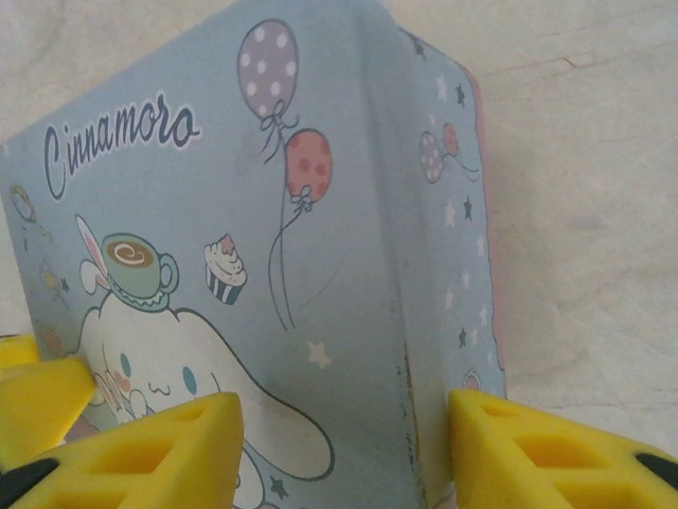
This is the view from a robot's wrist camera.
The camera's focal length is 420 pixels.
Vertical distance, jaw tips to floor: 0.104 m
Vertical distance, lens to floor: 0.185 m
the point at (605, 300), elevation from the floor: 0.000 m
